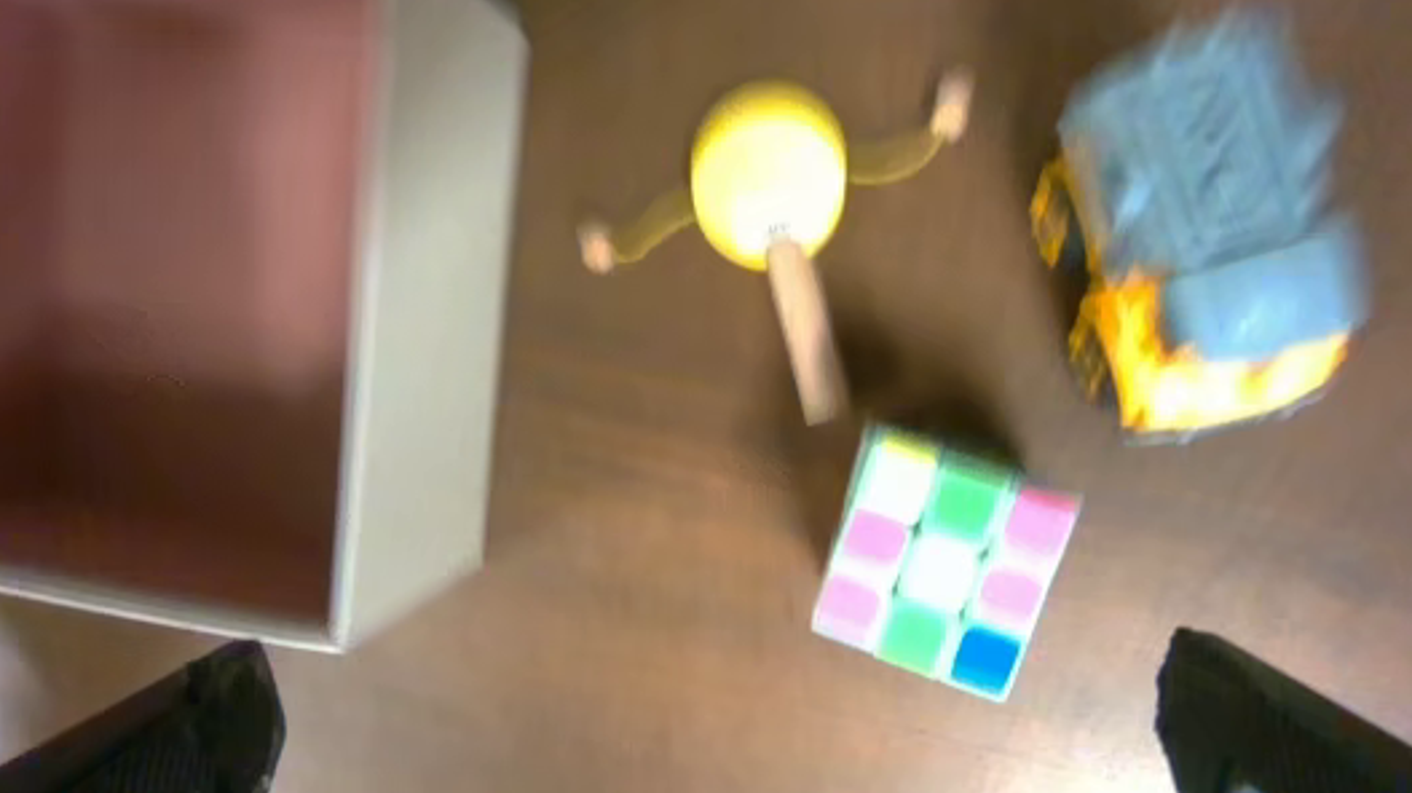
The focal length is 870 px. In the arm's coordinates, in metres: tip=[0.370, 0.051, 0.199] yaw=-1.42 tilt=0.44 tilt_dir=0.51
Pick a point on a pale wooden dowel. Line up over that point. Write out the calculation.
Pale wooden dowel: at (797, 287)
Going straight down, the gripper lands at: (799, 461)
Offset right in the image ≈ 0.000 m
Offset up in the image ≈ 0.058 m
Image right, in the arm's axes = (cos(yaw), sin(yaw)) = (cos(-1.42), sin(-1.42)) = (0.150, -0.989)
Image up, in the arm's axes = (-sin(yaw), cos(yaw)) = (0.989, 0.150)
Move = offset right · image right + offset up · image up = 0.000 · (0.150, -0.989) + 0.058 · (0.989, 0.150) = (0.057, 0.009) m
New position = tip + move = (0.370, 0.051) + (0.057, 0.009) = (0.427, 0.060) m
Distance to move = √(0.057² + 0.009²) = 0.058 m
Lined up before the move (within 0.02 m)? 0.058 ≥ 0.02, so no
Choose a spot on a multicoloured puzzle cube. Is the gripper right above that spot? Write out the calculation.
Multicoloured puzzle cube: at (952, 542)
Going straight down, the gripper lands at: (799, 461)
Offset right in the image ≈ 0.045 m
Offset up in the image ≈ -0.015 m
Image right, in the arm's axes = (cos(yaw), sin(yaw)) = (cos(-1.42), sin(-1.42)) = (0.150, -0.989)
Image up, in the arm's axes = (-sin(yaw), cos(yaw)) = (0.989, 0.150)
Move = offset right · image right + offset up · image up = 0.045 · (0.150, -0.989) + (-0.015) · (0.989, 0.150) = (-0.008, -0.047) m
New position = tip + move = (0.370, 0.051) + (-0.008, -0.047) = (0.362, 0.004) m
Distance to move = √((-0.008)² + (-0.047)²) = 0.048 m
Lined up (within 0.02 m)? 0.048 ≥ 0.02, so no
